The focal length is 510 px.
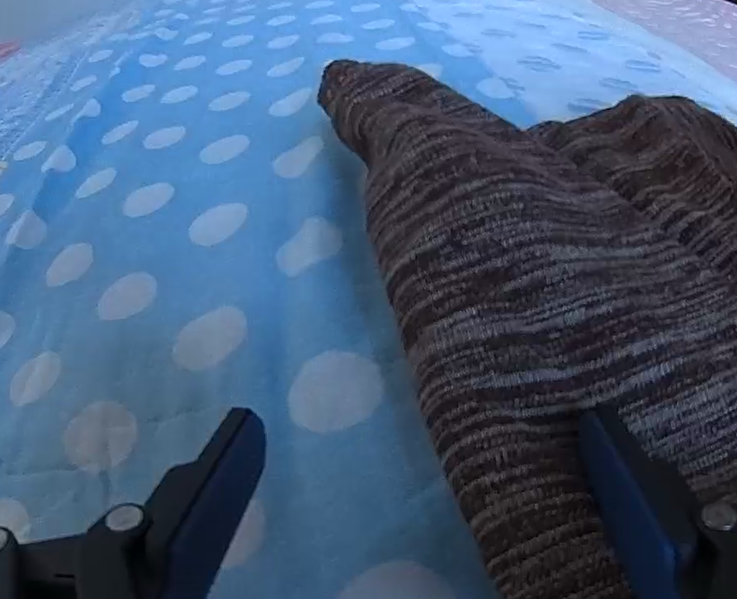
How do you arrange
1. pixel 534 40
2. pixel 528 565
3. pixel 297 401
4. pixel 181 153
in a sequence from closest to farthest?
1. pixel 528 565
2. pixel 297 401
3. pixel 181 153
4. pixel 534 40

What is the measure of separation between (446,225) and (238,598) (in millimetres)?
122

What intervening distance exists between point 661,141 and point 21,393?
293mm

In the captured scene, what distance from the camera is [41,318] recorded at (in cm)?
20.3

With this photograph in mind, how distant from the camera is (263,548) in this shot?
12.8 cm

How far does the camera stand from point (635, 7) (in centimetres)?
46.0

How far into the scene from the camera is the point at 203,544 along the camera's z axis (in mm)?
79

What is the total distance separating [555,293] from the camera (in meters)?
0.128

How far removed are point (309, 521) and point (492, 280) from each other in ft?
0.277

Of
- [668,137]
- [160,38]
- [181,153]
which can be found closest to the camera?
[668,137]

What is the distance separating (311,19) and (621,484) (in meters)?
0.501

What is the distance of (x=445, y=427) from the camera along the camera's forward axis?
11.9cm

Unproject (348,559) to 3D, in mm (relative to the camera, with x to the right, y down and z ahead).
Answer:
(-7, 70, 123)

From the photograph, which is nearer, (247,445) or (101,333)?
(247,445)

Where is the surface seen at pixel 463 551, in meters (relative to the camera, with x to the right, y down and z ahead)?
(0.024, 0.068, 0.122)

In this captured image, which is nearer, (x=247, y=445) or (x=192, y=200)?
(x=247, y=445)

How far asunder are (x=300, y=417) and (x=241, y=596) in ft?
0.195

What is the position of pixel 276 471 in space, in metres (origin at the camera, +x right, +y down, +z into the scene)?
(-0.028, 0.051, 0.144)

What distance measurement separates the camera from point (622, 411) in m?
0.110

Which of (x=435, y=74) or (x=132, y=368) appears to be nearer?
(x=132, y=368)

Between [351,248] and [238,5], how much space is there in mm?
530

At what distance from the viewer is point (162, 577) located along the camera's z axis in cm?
6.5

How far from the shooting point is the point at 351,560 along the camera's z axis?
123 millimetres
